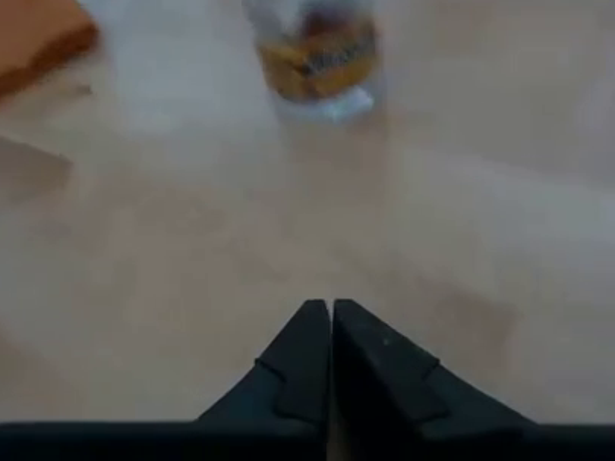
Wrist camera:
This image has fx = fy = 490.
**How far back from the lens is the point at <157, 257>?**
about 5.9 in

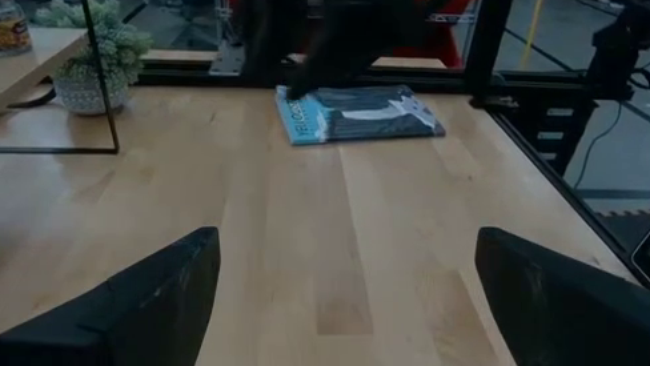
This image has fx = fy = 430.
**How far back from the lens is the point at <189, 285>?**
about 3.4 in

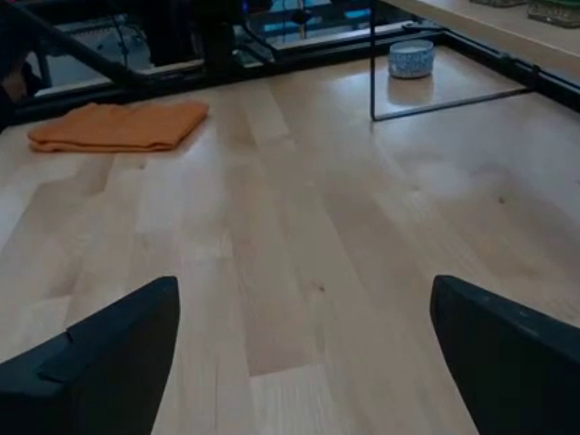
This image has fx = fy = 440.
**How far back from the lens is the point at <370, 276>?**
about 12.5 in

